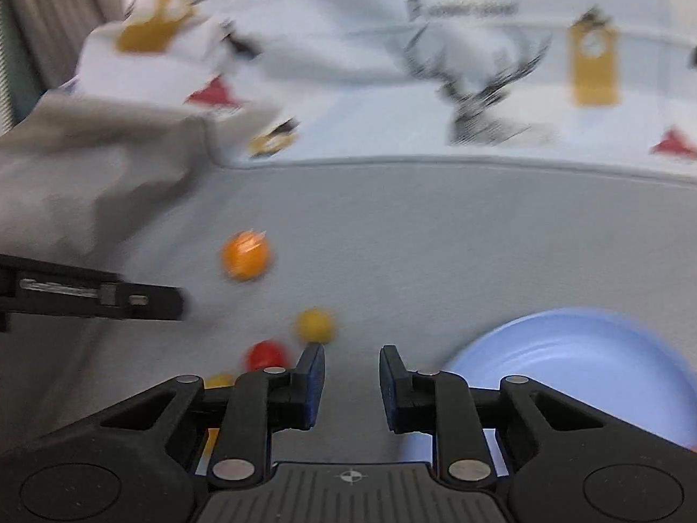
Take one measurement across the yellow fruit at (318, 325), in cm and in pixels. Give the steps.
True span ≈ 2.9 cm
Edge pixels: (295, 324), (336, 327)
Span in pixels = sqrt((336 - 295)^2 + (327 - 324)^2) = 41 px
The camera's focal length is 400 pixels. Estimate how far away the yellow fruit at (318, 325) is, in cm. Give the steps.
Depth = focal length * true span / span in pixels = 400 * 2.9 / 41 = 28.3 cm
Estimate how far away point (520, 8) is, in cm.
36.8
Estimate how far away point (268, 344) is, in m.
0.27
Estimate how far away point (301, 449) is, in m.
0.24
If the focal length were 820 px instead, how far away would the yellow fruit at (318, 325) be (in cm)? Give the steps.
Depth = focal length * true span / span in pixels = 820 * 2.9 / 41 = 58.0 cm
